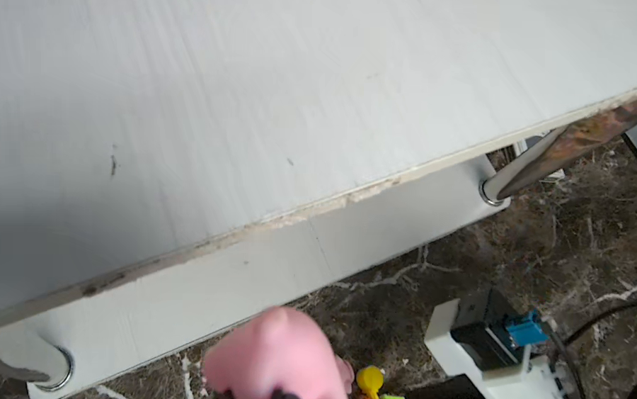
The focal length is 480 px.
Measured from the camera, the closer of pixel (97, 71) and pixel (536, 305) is pixel (97, 71).
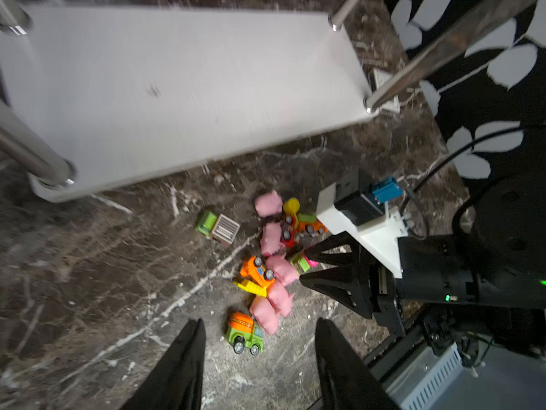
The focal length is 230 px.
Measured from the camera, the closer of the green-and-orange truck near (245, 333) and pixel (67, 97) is pixel (67, 97).
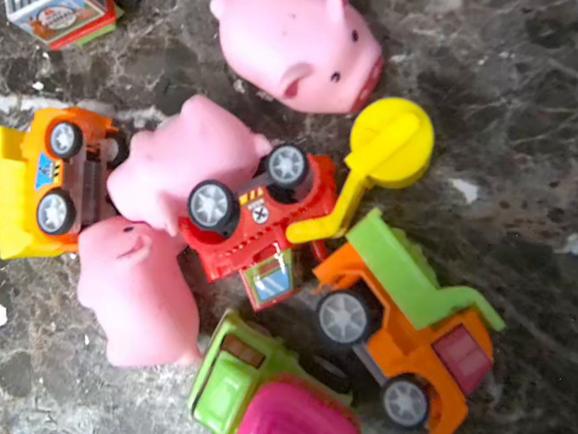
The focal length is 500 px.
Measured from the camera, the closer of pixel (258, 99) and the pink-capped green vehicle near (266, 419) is the pink-capped green vehicle near (266, 419).
